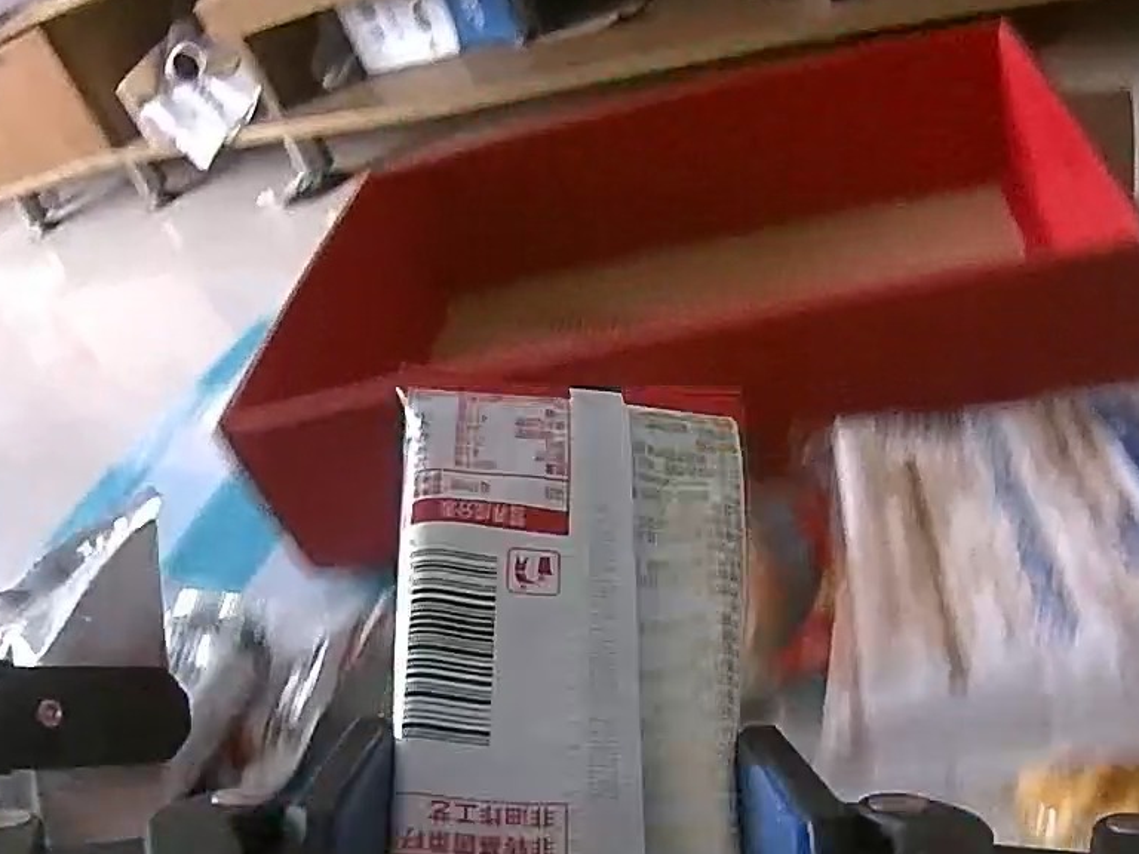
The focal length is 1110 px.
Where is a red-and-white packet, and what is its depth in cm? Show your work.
Pixel: (567, 617)
Edge pixels: (391, 724), (737, 727)
Size in the image = sqrt((737 - 391)^2 + (727 - 724)^2) = 346 px
Physical size: about 4.0 cm
Depth = focal length * physical size / size in the image = 1110 * 4.0 / 346 = 12.8 cm
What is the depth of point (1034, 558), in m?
0.215
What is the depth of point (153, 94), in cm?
142.5
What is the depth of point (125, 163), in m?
1.542
